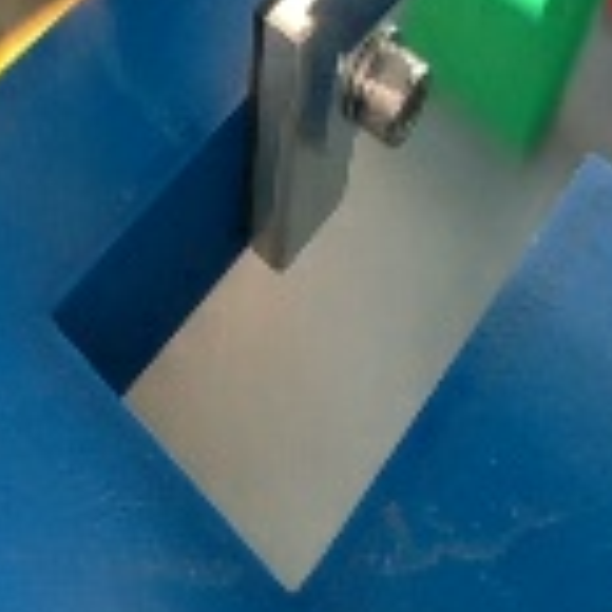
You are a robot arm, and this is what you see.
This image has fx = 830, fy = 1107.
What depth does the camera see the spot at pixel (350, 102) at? 5.3 inches.
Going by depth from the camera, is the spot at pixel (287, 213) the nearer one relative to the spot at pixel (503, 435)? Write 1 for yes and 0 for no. 0
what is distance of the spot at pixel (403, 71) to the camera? 5.3 inches.
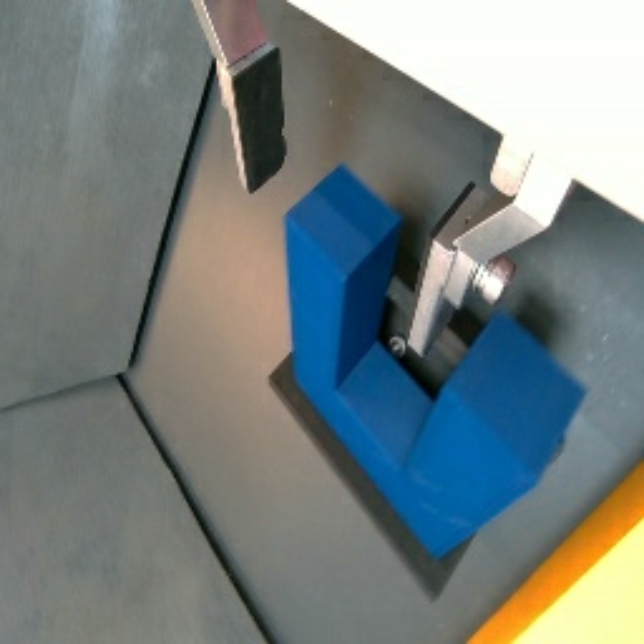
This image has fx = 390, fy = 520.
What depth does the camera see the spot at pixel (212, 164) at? 11.3 inches.
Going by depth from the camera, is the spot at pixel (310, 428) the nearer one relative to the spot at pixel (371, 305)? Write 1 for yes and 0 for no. 0
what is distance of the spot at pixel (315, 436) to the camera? 8.3 inches.
